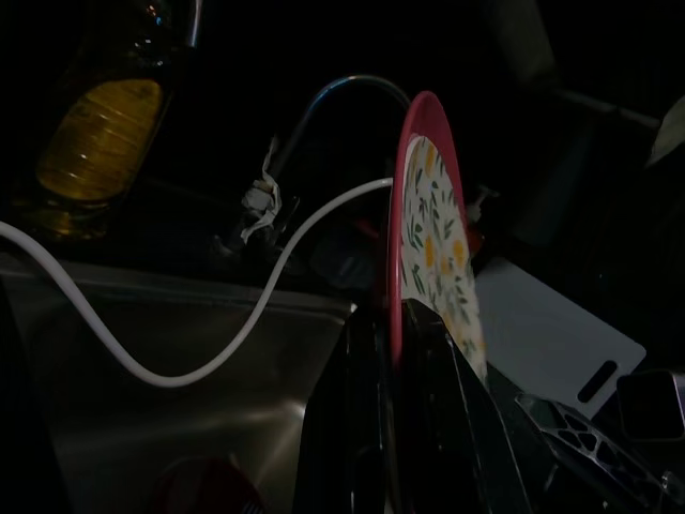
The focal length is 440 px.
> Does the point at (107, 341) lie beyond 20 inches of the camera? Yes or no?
no
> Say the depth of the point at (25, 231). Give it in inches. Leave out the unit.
14.4
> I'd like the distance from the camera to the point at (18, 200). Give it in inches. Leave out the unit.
14.4
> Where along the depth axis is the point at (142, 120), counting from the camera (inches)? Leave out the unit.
15.5
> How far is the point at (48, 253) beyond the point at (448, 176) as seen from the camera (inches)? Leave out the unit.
5.2
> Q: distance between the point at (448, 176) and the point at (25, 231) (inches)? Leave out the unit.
14.0
